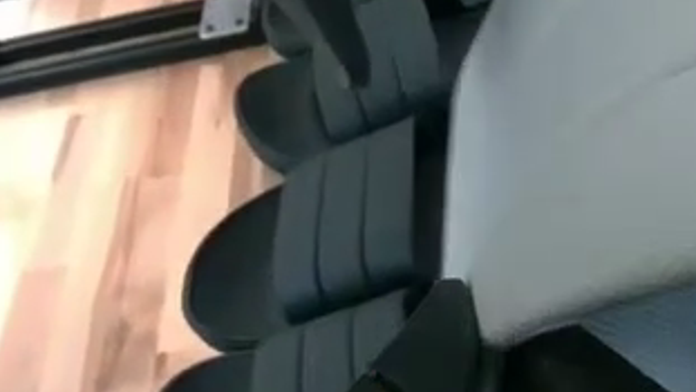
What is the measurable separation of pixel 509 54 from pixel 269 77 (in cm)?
31.7

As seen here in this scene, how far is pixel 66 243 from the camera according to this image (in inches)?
24.72

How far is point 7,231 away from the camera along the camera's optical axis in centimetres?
65.2

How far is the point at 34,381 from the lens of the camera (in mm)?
548

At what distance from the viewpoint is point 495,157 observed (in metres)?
0.110

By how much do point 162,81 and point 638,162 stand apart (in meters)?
0.690

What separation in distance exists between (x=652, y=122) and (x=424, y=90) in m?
0.263

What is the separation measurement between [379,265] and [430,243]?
0.080 feet

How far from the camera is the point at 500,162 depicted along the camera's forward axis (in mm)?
108

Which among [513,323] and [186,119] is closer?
[513,323]

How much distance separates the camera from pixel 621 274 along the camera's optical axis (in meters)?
0.079

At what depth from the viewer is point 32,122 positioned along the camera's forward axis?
74.1 cm

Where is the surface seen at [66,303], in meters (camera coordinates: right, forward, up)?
(-0.218, 0.586, -0.084)

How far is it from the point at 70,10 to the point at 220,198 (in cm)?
36.3

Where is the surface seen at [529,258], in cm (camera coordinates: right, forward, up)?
(2.3, 9.2, -0.8)

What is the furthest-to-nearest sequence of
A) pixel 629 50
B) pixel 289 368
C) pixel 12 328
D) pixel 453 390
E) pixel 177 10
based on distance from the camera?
pixel 177 10 > pixel 12 328 > pixel 289 368 > pixel 629 50 > pixel 453 390

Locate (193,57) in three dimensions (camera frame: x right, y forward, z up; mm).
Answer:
(-153, 741, 139)

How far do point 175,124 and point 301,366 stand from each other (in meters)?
0.458

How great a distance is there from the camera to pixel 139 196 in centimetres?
64.1

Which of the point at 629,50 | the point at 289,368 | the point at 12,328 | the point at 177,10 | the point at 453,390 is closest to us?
the point at 453,390

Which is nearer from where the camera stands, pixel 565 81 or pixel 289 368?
pixel 565 81

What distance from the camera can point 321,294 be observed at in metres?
0.299

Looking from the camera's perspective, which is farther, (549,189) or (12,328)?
(12,328)
